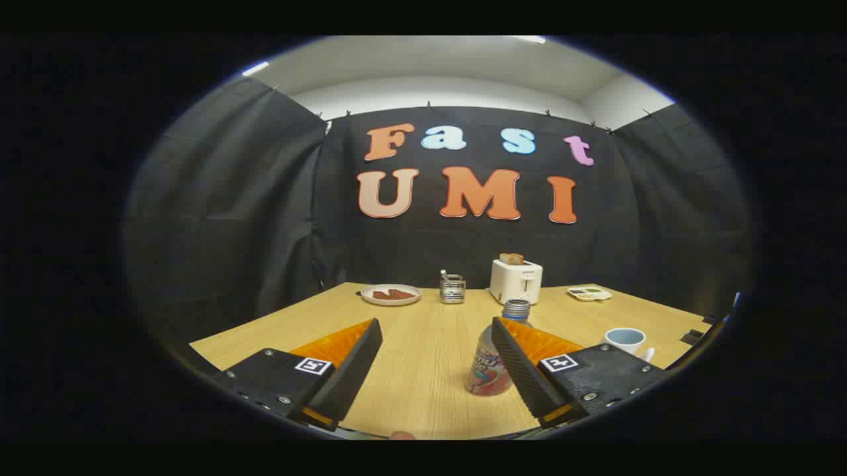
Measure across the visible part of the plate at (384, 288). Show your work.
True size: about 20.3 cm
Edge pixels: (360, 295), (420, 295)
Apparent size = 420 - 360 = 60 px
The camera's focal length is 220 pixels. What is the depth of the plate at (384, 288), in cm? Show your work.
Distance from the camera = focal length * true size / apparent size = 220 * 20.3 / 60 = 74.4 cm
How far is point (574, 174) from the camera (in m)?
0.76
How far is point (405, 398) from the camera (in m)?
0.21
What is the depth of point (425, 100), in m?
0.89
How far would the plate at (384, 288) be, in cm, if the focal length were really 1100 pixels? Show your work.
Distance from the camera = focal length * true size / apparent size = 1100 * 20.3 / 60 = 372.2 cm
